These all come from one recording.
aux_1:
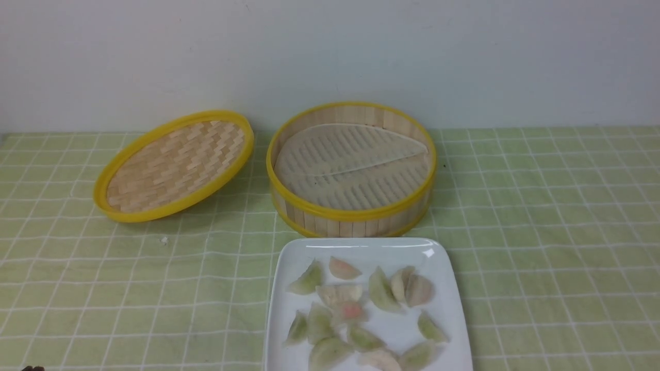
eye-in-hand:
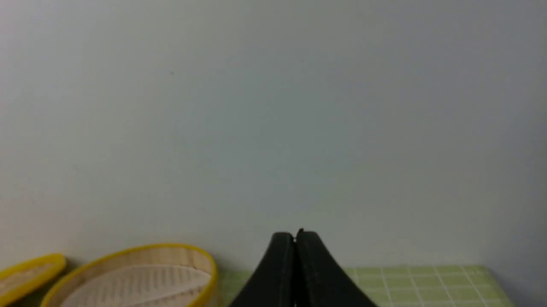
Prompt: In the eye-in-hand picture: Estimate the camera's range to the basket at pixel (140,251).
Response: 28.0 inches.

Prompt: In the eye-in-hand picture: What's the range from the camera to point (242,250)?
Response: 28.3 inches.

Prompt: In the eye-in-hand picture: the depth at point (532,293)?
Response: 26.1 inches.

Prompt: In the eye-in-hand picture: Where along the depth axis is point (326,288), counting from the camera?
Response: 3.2 inches.

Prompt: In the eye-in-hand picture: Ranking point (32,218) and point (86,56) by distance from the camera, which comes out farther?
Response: Point (32,218).

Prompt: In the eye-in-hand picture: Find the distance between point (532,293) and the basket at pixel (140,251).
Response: 27.2 inches.

